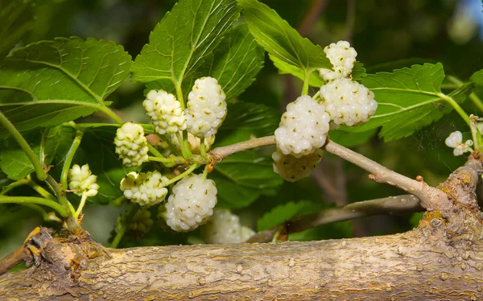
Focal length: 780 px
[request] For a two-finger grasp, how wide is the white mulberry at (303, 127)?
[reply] 14 millimeters
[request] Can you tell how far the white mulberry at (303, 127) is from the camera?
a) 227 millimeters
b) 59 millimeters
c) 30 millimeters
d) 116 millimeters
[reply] a
